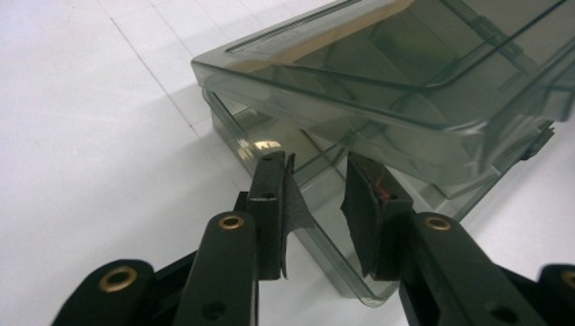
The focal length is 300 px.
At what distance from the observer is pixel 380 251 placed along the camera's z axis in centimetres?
7.9

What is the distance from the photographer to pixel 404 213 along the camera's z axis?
78mm

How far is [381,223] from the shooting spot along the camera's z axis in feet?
0.25

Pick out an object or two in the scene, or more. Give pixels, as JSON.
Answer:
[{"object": "base wall", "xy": [238, 136]}]
